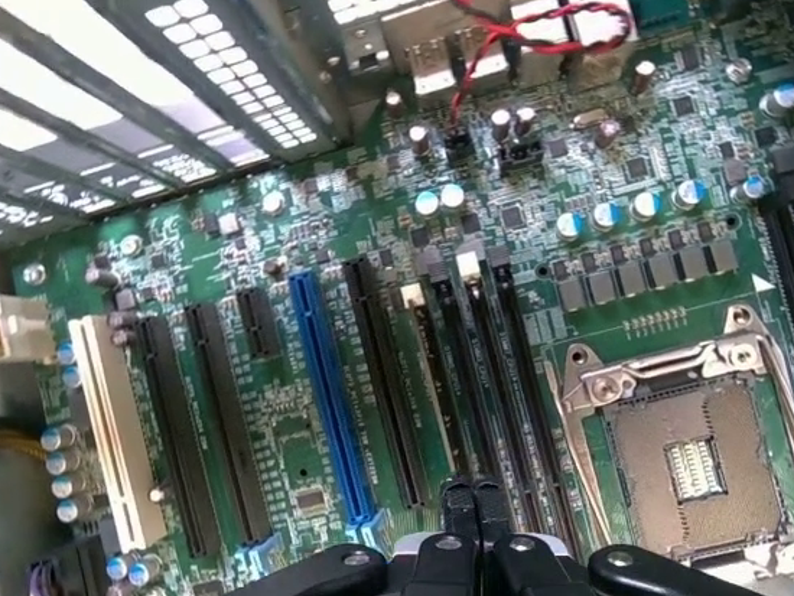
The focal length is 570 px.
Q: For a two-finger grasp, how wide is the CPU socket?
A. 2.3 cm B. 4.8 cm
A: B.
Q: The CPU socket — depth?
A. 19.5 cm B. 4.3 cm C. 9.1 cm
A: A.
